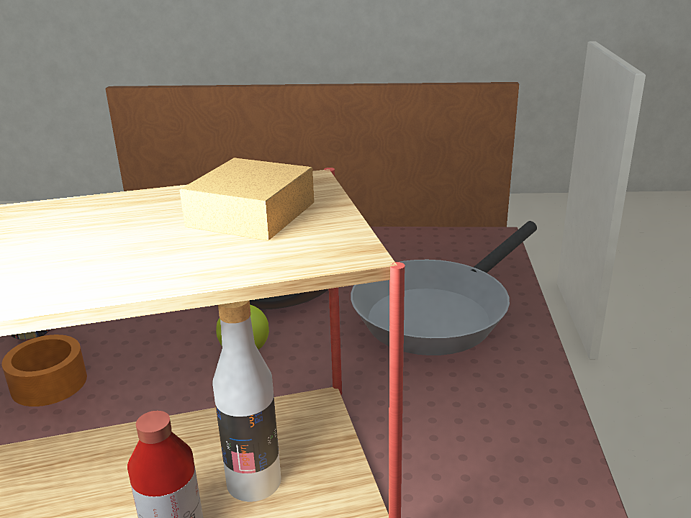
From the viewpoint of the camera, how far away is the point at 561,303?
2.887 meters

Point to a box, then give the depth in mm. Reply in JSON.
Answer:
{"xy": [247, 198], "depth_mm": 601}

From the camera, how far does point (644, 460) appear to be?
206.5cm

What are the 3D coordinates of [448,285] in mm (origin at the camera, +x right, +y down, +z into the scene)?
(170, 45, 1149)

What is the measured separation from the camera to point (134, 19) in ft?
11.875

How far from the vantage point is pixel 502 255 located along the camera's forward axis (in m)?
1.159

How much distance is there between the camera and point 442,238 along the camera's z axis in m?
1.340

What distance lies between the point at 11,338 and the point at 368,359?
548 mm

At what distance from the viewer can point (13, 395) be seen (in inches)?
36.00

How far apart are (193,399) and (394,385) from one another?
15.59 inches

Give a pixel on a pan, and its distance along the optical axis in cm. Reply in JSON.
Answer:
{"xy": [441, 301], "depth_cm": 111.7}

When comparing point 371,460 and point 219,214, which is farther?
point 371,460

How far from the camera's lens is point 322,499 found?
29.02 inches

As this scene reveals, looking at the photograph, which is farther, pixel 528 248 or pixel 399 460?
pixel 528 248

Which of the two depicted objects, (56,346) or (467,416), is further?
(56,346)

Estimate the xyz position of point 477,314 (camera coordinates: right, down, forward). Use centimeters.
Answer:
(20.6, 8.7, 107.9)

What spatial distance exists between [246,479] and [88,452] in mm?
218

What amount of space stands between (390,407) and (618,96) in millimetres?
1913

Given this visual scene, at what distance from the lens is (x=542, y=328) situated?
1047mm
